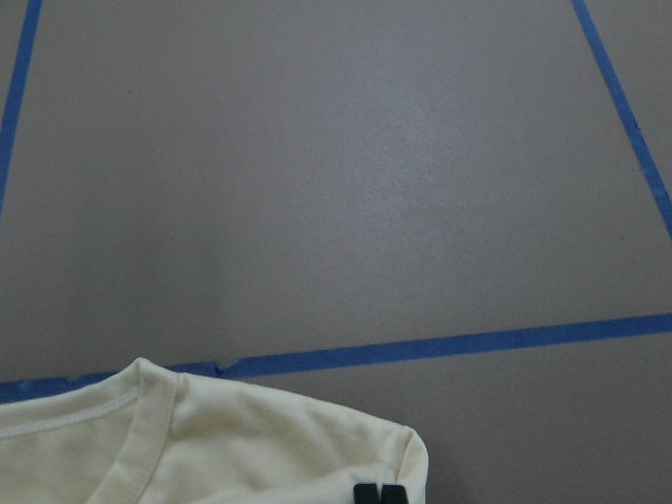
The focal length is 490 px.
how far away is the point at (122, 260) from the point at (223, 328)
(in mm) 70 millimetres
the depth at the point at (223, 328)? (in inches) 10.1 inches
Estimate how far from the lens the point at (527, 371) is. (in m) 0.250 metres
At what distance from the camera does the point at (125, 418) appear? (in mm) 233 millimetres
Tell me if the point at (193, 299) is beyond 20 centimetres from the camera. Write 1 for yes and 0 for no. 1
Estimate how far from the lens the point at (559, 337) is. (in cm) 25.8 centimetres
